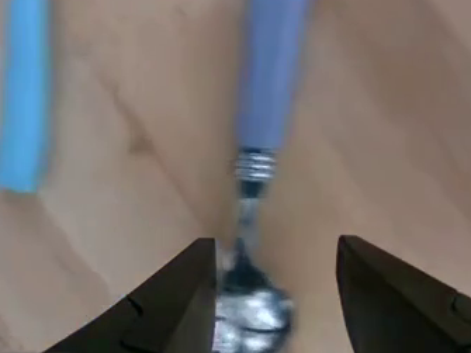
Would shifting the gripper slightly rightward, as seen by the camera, bring it nearer to the blue-handled spoon at (24, 61)? Return JSON.
=> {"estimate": "no"}
Seen from the camera, does reaching the blue-handled spoon at (24, 61) from its right put the hand between the purple-handled spoon at (273, 48) and the blue-handled spoon at (24, 61)? Return JSON.
=> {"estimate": "yes"}
